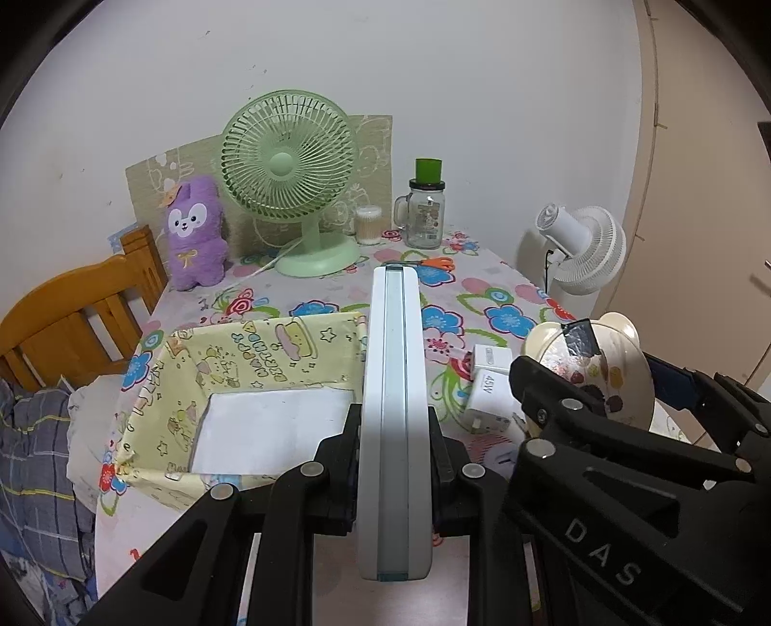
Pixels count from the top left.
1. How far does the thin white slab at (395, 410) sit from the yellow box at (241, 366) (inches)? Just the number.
9.1
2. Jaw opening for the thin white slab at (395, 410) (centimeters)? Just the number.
2.0
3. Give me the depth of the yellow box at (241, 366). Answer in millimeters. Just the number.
267
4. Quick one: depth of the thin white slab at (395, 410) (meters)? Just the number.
0.088
